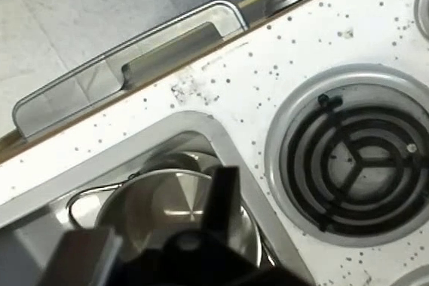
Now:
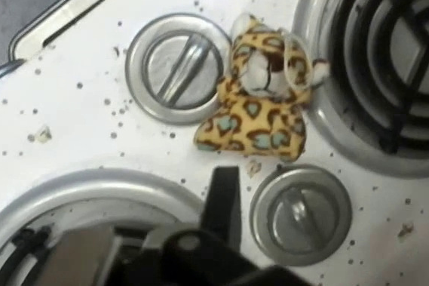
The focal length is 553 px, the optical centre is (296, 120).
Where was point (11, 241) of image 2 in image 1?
[316, 100]
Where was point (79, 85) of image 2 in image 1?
[381, 4]
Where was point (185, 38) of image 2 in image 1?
out of view
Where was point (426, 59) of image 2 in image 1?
out of view
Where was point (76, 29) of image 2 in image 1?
out of view
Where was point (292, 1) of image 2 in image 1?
out of view
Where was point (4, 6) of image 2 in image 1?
out of view
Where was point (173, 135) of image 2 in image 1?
out of view
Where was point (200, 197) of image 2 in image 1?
out of view
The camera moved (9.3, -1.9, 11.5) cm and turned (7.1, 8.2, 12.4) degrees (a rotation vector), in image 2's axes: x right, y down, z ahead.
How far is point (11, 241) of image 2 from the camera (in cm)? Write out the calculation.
Match in image 1: (316, 100)
Lens distortion: small
Without the rotation = (316, 100) rotated by (-7.1, -8.2, -12.4) degrees = (240, 173)
Disparity in x = 240 − 11 = 229 px
Pixels from centre = 240 − 296 = -56 px
Depth = (focal length × move right − pixels from centre × move ahead) / disparity = (553 × 9.3 − (-56) × 11.5) / 229 = (5142.9 − (-644)) / 229 = 5786.9 / 229 = 25.3 cm
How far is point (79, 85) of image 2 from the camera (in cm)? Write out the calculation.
Match in image 1: (381, 4)
Lens distortion: small
Without the rotation = (381, 4) rotated by (-7.1, -8.2, -12.4) degrees = (282, 68)
Disparity in x = 282 − 79 = 203 px
Pixels from centre = 282 − 296 = -14 px
Depth = (focal length × move right − pixels from centre × move ahead) / disparity = (553 × 9.3 − (-14) × 11.5) / 203 = (5142.9 − (-161)) / 203 = 5303.9 / 203 = 26.1 cm
